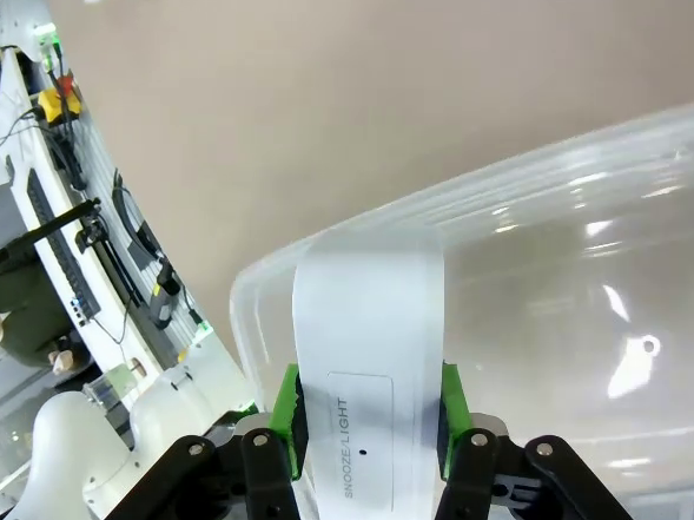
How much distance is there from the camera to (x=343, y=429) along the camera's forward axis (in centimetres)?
13.1

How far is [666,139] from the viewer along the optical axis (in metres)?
0.164

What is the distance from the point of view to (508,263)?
0.249 m

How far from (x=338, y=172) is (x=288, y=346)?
0.415 feet

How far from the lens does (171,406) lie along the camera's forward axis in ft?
1.874

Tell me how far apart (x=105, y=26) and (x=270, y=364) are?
40.3 centimetres

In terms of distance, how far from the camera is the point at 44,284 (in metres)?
1.467

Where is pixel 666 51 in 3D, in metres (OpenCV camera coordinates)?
(0.152, -0.100, 0.145)

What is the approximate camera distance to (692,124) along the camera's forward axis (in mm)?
152

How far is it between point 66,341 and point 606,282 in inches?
76.35

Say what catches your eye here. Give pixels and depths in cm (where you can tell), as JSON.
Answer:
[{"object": "unwrapped clock", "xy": [365, 364], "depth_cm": 12.3}, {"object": "clear tub", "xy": [586, 245]}]

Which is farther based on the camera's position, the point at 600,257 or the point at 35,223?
the point at 35,223

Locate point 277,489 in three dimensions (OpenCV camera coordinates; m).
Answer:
(-0.015, 0.049, 0.082)

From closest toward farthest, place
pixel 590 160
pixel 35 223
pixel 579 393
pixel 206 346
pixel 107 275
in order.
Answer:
pixel 590 160, pixel 579 393, pixel 206 346, pixel 107 275, pixel 35 223

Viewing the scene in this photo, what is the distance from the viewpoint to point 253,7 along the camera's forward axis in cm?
26.4

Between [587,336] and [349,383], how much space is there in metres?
0.186

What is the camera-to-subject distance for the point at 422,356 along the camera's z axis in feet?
0.391
